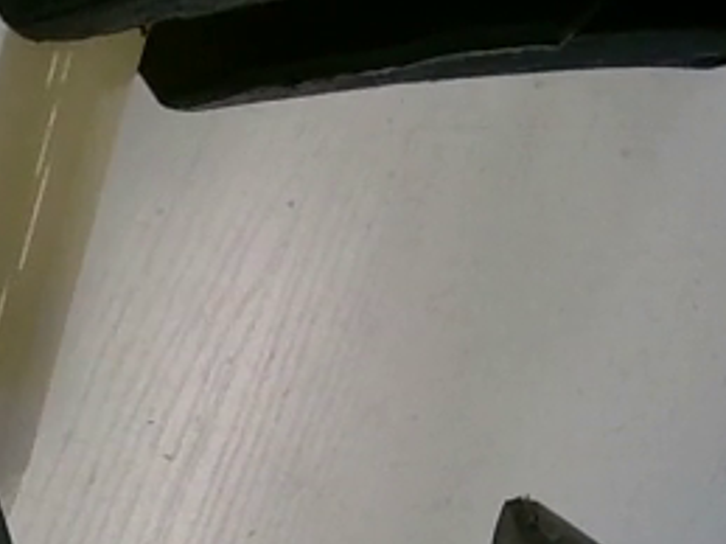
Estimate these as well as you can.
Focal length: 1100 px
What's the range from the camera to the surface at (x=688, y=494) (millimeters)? Around 368 mm.
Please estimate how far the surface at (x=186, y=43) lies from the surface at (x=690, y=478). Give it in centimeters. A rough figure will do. Best guess: 27 cm.
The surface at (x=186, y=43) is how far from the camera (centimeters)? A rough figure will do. Somewhere near 15 cm.
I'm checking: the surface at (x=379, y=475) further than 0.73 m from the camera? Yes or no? no
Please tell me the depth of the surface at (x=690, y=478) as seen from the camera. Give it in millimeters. Roughly 368 mm from the viewpoint.
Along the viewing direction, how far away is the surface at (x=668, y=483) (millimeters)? Looks like 363 mm.
